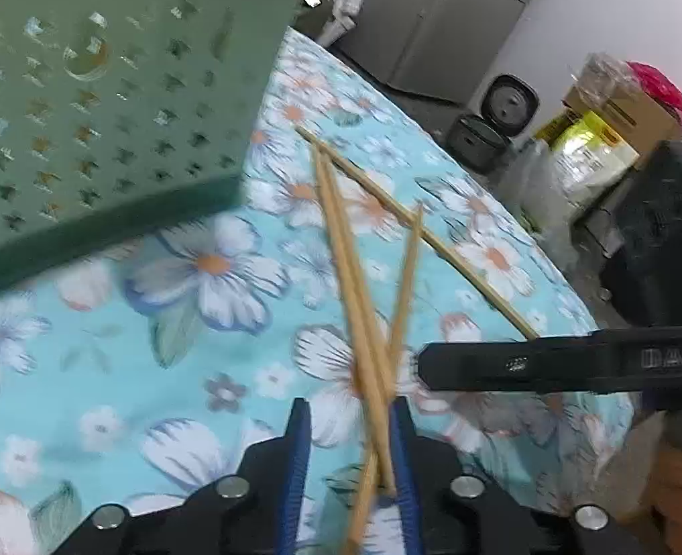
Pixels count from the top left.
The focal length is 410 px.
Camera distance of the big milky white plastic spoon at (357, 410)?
This image doesn't seem to have a big milky white plastic spoon in it.

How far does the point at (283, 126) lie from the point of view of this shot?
The depth is 29.2 centimeters.

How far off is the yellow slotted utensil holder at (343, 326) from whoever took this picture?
The camera can't see the yellow slotted utensil holder from here.

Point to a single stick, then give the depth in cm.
(406, 292), 22.1 centimeters

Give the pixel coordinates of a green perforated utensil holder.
(67, 118)

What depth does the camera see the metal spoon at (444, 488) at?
The camera can't see the metal spoon from here.

